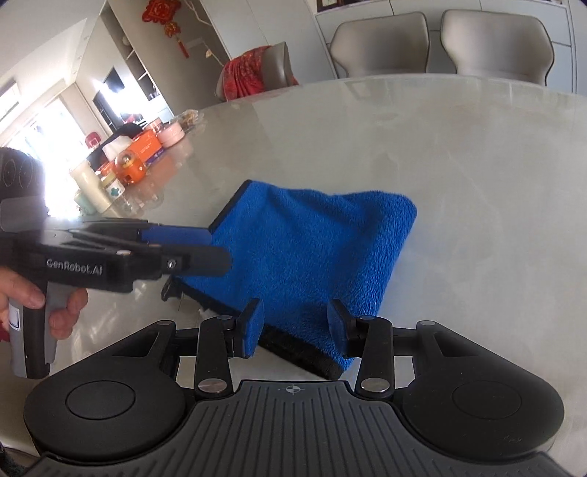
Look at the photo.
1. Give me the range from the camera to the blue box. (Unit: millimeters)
I can't answer that: there isn't a blue box in the photo.
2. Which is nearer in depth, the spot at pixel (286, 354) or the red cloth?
the spot at pixel (286, 354)
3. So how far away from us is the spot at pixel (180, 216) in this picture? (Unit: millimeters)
391 millimetres
